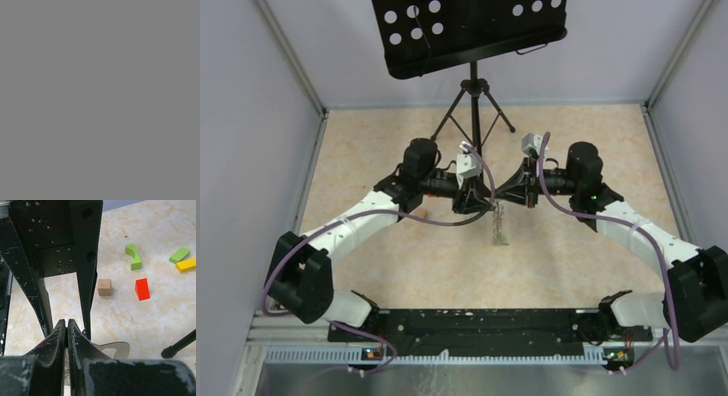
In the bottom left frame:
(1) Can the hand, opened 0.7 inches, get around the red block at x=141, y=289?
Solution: no
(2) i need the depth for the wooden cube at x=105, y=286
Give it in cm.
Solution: 41.9 centimetres from the camera.
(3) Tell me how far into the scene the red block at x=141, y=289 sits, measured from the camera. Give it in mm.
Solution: Maybe 405 millimetres.
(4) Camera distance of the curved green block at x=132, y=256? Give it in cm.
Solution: The curved green block at x=132, y=256 sits about 49.0 centimetres away.
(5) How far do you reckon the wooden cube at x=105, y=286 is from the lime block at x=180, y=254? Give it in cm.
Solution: I'd say 21.6 centimetres.
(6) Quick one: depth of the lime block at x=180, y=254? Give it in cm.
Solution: Looks like 44.6 centimetres.
